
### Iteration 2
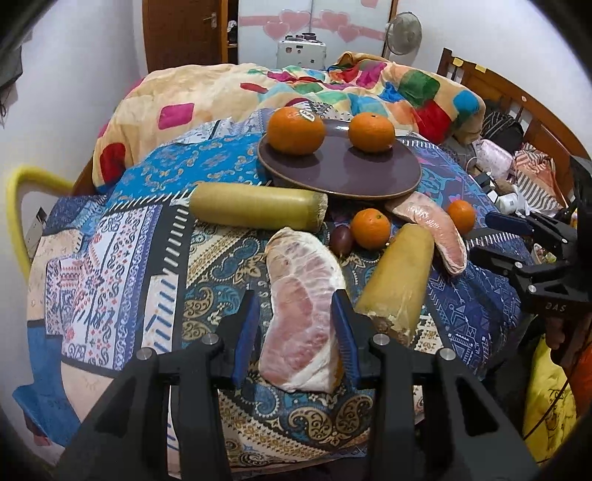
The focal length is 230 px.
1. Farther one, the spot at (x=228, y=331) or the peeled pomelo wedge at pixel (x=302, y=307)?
The peeled pomelo wedge at pixel (x=302, y=307).
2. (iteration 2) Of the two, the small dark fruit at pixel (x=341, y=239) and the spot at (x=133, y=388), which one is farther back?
The small dark fruit at pixel (x=341, y=239).

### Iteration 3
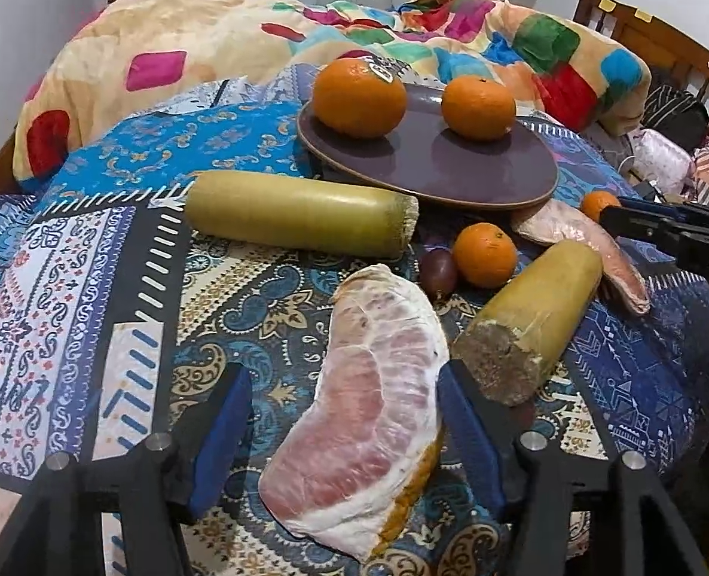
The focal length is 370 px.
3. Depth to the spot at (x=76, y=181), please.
209 mm.
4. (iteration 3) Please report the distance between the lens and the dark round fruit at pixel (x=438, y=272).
171 mm.
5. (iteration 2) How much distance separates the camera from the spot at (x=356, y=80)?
808 mm.
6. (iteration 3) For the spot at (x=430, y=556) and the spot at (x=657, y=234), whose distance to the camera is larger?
The spot at (x=657, y=234).
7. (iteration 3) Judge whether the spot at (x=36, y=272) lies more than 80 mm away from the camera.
Yes.
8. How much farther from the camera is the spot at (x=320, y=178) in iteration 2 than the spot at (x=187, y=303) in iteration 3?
71 mm.
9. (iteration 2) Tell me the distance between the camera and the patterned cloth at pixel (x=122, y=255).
164 mm.
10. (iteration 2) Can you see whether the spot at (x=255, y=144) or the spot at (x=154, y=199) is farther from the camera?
The spot at (x=255, y=144).
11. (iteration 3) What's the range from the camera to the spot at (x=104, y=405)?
120 mm.
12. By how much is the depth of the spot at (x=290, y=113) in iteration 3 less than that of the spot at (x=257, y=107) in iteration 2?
174 mm.
